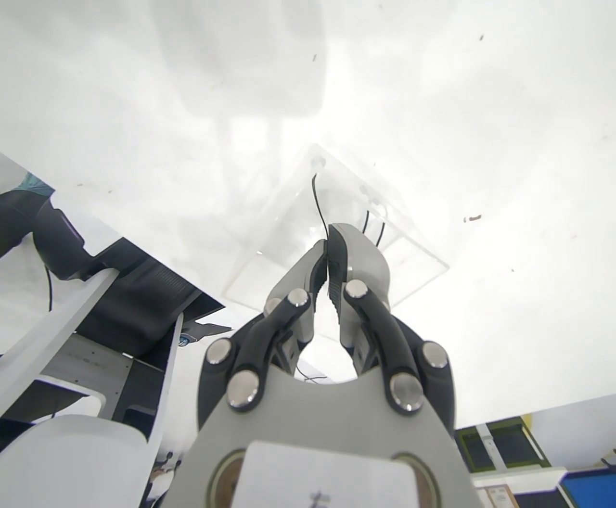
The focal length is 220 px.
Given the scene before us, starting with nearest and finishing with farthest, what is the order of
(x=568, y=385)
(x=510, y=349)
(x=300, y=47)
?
(x=300, y=47) < (x=510, y=349) < (x=568, y=385)

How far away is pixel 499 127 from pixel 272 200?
137mm

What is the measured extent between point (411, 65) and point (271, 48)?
0.214 ft

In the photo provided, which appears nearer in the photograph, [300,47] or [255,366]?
[255,366]

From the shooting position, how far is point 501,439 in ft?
6.639

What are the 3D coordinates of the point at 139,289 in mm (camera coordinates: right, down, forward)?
(-464, 129, 533)

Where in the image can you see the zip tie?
(317,203)

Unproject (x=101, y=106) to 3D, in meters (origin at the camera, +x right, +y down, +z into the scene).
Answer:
(-0.109, -0.064, 0.104)

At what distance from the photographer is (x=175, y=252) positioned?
0.154 meters

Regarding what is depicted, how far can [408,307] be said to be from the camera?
20.7cm

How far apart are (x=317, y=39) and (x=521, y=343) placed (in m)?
0.358

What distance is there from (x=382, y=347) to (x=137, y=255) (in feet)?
2.199

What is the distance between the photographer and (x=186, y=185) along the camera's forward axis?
128 millimetres

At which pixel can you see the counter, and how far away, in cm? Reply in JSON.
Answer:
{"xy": [145, 96], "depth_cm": 10.3}

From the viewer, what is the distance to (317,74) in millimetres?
102

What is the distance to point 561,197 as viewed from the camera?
0.481 ft

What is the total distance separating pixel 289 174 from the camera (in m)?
0.128

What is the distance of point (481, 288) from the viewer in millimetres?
196

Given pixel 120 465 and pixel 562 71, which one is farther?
pixel 120 465
